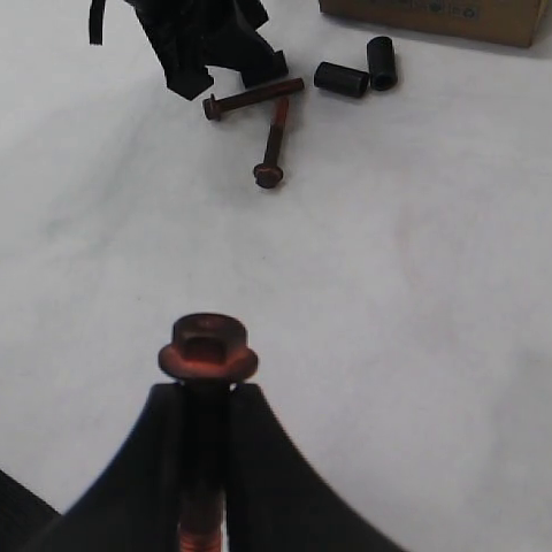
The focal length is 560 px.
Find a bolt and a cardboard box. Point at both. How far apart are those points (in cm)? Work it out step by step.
Bolt: at (215, 108), depth ≈ 39.2 cm
Cardboard box: at (504, 22), depth ≈ 34.2 cm
Gap in the image plane ≈ 17.8 cm
Depth gap = 39.2 − 34.2 = 5.0 cm
Distance = √(gap in the image plane² + depth gap²) = √(17.8² + 5.0²) = 18.5 cm
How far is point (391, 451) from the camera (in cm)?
27.9
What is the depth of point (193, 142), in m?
0.39
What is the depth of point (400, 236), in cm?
32.0
